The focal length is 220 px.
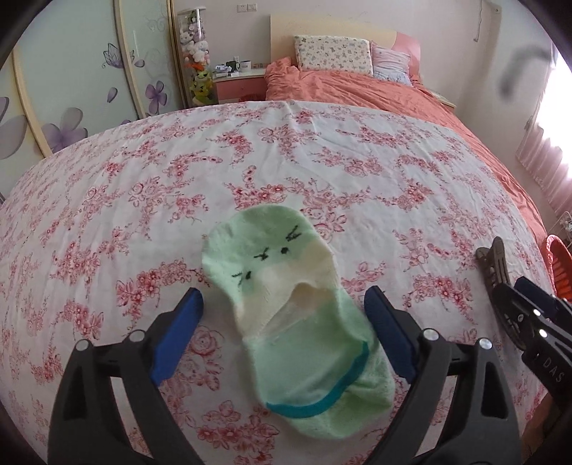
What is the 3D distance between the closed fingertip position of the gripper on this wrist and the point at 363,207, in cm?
8.8

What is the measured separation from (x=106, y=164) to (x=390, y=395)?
1.186ft

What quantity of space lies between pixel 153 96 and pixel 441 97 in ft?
9.242

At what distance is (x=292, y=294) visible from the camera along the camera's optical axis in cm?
11.4

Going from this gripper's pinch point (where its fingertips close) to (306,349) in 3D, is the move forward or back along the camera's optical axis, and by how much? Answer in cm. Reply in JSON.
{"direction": "back", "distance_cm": 3.0}

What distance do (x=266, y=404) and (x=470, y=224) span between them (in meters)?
0.223

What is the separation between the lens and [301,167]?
0.620ft

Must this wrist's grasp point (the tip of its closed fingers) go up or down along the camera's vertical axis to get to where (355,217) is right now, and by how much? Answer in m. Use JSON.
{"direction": "up", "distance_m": 0.047}

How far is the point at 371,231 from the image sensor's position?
149mm

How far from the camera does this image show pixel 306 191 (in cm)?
17.1

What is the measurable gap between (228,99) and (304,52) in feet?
2.475

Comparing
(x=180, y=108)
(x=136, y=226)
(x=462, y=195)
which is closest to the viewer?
(x=136, y=226)

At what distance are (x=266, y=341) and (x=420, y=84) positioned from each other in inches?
96.37

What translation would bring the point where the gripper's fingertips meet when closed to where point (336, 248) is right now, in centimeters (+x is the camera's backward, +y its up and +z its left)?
(-1.0, 2.6, -3.4)

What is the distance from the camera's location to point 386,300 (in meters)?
0.095

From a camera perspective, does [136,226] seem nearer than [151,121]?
Yes

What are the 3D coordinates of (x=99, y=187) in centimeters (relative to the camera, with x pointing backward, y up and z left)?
(-18.1, 5.3, 21.2)

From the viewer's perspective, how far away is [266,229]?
135 mm

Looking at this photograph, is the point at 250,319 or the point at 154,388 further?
the point at 250,319

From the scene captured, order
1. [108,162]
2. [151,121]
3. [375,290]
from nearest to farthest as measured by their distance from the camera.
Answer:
[375,290] < [108,162] < [151,121]

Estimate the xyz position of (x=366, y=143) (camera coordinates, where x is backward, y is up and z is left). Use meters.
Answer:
(-0.223, 0.102, -0.092)

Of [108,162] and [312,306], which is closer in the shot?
[312,306]

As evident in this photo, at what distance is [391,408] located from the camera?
79 mm

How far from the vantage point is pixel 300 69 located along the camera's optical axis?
1382 mm

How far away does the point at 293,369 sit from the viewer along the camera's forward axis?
9.4cm

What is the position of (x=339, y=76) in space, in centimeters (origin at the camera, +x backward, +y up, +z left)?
(-132.1, 119.2, -41.2)

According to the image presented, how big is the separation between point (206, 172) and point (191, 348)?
0.481 ft
